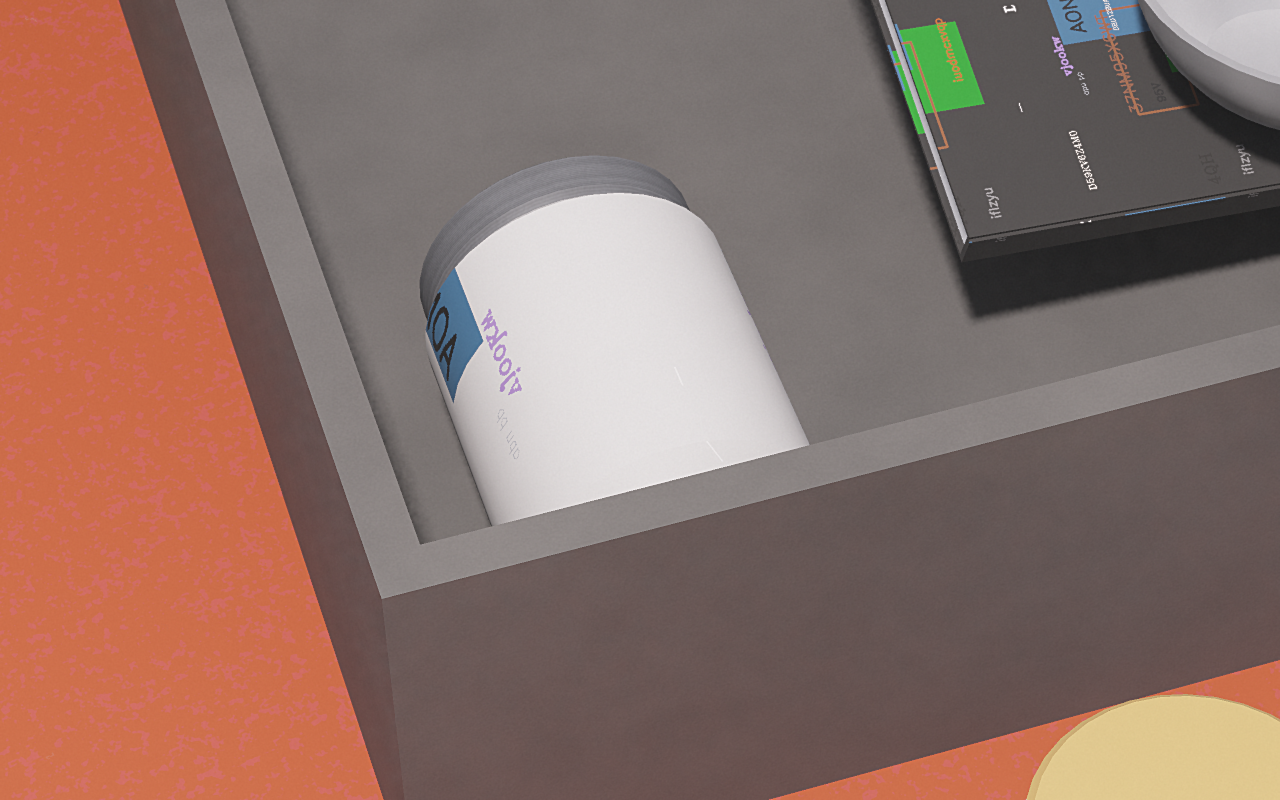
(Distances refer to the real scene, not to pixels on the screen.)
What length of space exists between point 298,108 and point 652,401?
23.1 centimetres

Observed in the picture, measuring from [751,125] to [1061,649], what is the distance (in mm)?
228

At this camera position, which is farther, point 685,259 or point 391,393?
point 391,393

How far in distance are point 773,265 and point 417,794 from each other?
23.1 centimetres

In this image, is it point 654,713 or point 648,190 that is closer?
point 654,713

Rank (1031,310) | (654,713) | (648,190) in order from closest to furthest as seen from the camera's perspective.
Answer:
(654,713)
(648,190)
(1031,310)

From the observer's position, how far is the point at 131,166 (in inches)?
44.06

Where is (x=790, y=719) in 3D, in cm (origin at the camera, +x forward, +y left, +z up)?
(94.5, -3.7, -7.9)

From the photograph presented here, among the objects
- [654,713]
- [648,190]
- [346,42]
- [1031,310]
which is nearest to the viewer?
[654,713]

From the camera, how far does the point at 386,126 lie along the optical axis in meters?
1.124

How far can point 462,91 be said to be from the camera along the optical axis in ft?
3.716

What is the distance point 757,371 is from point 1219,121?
0.159 meters

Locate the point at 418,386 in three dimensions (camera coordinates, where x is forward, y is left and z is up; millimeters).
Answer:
(1057, 61, 4)

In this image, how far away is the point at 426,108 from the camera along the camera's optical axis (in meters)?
1.128

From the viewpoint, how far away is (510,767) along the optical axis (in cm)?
92.3

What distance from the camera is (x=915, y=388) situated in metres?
1.053

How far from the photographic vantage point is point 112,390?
106.2 centimetres

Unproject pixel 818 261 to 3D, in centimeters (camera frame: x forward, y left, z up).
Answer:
(108.5, -5.1, 3.9)

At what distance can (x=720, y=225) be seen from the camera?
109.5 cm

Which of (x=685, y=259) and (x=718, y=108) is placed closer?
(x=685, y=259)

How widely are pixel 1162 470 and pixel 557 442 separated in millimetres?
148

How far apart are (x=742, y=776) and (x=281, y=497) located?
0.528ft

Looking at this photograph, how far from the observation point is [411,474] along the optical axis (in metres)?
1.036
